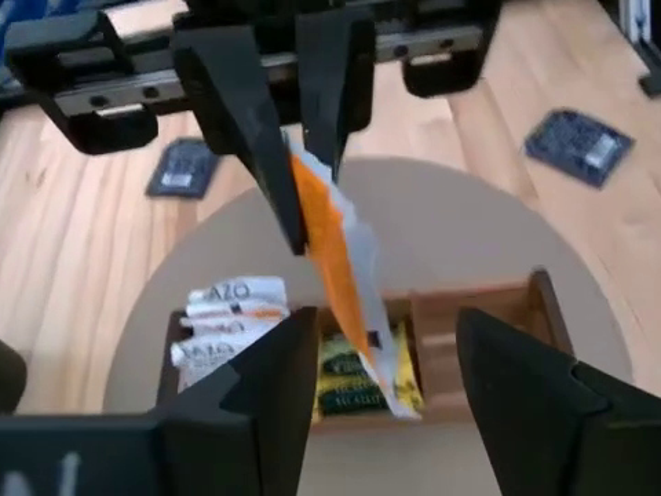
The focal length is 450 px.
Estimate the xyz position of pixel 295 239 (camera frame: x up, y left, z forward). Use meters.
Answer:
(0.003, 0.010, 0.132)

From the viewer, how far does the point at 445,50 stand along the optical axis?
0.188 metres

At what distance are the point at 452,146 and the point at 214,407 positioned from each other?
39.0cm

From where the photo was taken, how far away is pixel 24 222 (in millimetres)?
462

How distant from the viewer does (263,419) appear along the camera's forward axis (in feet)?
0.205

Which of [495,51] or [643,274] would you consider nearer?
[643,274]

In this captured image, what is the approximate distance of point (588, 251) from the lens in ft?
1.091

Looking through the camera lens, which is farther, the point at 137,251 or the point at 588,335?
the point at 137,251

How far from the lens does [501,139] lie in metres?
0.405

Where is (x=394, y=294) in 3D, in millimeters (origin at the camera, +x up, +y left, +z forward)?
(-30, -42, 291)

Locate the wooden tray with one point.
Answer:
[497, 310]

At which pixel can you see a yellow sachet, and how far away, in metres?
(349,372), 0.253 metres

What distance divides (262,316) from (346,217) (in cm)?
17.8

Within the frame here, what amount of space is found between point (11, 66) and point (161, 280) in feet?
0.818

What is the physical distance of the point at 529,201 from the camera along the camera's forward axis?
36.5cm

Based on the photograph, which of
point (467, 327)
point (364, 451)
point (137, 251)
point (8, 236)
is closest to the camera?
point (467, 327)

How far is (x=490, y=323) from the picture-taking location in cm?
9.0

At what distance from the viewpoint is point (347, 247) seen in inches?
4.32

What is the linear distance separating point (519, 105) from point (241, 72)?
35.6 cm
